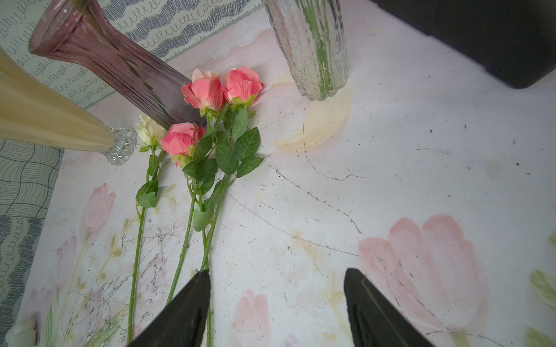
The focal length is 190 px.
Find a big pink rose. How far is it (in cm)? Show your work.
Pixel: (244, 86)
Opposite edges: (226, 82), (262, 89)
Span in the image = √((262 − 226)² + (89 − 82)²) = 37 px
Actual span ≈ 6.2 cm
Distance from the camera = focal length × actual span / span in the image = 190 × 6.2 / 37 = 31.8 cm
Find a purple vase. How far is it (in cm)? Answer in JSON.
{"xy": [76, 36], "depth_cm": 21.2}
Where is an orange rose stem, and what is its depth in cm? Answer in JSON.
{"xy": [194, 195], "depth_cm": 32.4}
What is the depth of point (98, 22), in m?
0.227
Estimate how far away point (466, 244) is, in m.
0.191
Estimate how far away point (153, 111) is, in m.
0.327
